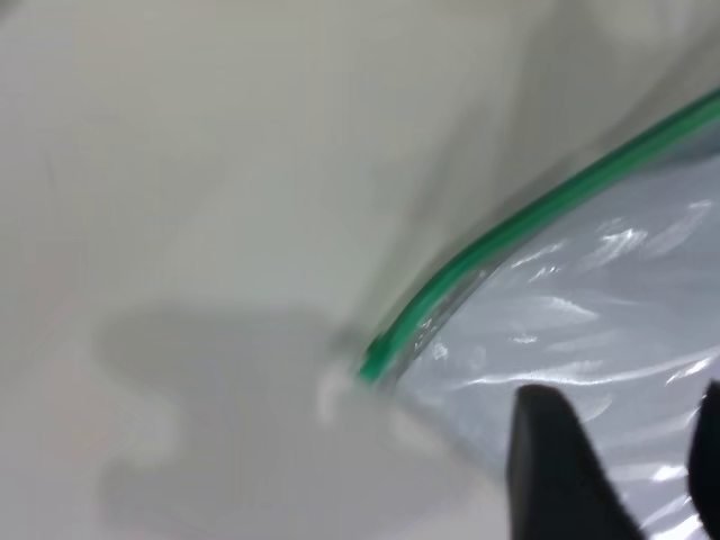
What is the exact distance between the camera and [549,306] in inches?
12.59

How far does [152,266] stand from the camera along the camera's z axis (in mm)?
290

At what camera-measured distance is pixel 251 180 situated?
297 millimetres

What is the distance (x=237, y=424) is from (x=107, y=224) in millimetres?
100

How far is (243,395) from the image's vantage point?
0.294 metres

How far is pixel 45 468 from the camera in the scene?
27.8 cm

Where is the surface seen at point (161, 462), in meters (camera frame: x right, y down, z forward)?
(-0.085, 0.076, 0.286)

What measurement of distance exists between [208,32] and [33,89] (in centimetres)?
7.2

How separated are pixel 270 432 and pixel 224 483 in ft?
0.091

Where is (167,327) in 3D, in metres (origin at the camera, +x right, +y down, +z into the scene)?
(-0.084, 0.021, 0.290)

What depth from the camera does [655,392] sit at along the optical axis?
32.3cm

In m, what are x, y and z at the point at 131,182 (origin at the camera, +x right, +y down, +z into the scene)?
(-0.097, -0.039, 0.285)

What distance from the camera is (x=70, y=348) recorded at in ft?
0.928

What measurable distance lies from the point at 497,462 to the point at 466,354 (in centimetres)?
5.0

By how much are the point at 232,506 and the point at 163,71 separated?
18.2 centimetres

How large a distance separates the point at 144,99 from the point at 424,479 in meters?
0.200

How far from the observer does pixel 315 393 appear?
0.982ft

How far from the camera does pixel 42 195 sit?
0.911ft
